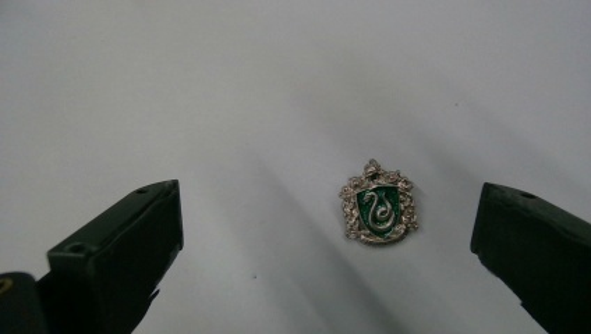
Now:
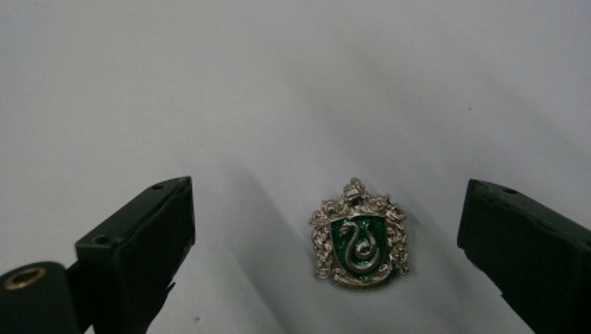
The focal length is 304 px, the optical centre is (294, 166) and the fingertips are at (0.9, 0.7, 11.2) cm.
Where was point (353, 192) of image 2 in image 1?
[371, 169]
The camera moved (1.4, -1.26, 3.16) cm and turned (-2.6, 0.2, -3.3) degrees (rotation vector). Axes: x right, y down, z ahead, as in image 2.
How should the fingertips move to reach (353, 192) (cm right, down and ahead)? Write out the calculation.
Same point in image 1: (371, 169)
Lens distortion: small
Corrected for the turn = (371, 169) rotated by (2.6, -0.2, 3.3) degrees = (370, 160)
Disparity in y = 160 - 192 = -32 px
Pixels from centre = 160 - 166 = -6 px
Depth = (focal length * move down - pixels from centre * move ahead) / disparity = (304 * (-1.26) - (-6) * 3.16) / (-32) = (-383.04 - (-18.96)) / (-32) = -364.08 / (-32) = 11.4 cm
Right of the camera = (x - centre x) * depth / focal length = (353 - 294) * 11.4 / 304 = 2.2 cm
Down from the camera = (y - centre y) * depth / focal length = (192 - 166) * 11.4 / 304 = 1.0 cm
Offset = (right, down, depth) - fingertips = (2.2, 1.0, 11.4) - (0.9, 0.7, 11.2) = (1.3, 0.3, 0.2) cm
Between the fingers? yes
